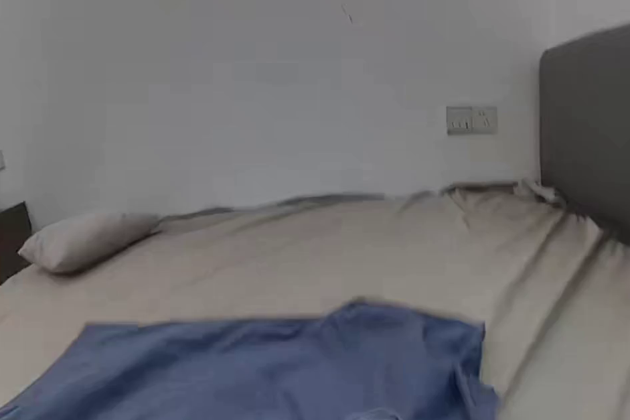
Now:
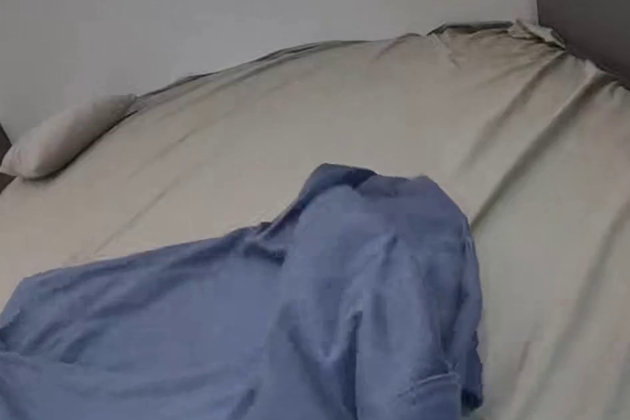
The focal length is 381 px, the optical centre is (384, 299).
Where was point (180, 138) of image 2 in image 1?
[208, 271]
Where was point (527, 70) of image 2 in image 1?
[536, 231]
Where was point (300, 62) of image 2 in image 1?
[323, 212]
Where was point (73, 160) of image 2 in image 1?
[95, 265]
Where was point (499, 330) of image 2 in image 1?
out of view
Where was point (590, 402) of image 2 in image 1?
out of view
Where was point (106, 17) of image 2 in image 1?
[145, 132]
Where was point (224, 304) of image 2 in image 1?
out of view
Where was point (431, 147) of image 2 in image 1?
[457, 311]
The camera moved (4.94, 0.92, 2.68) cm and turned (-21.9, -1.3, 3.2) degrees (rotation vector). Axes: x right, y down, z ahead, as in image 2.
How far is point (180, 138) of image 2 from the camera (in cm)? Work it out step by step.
In image 1: (208, 271)
Lens distortion: too large to triangulate
Depth ≈ 67.6 cm
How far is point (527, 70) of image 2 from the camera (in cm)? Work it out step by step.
In image 1: (536, 231)
Lens distortion: too large to triangulate
Depth ≈ 66.8 cm
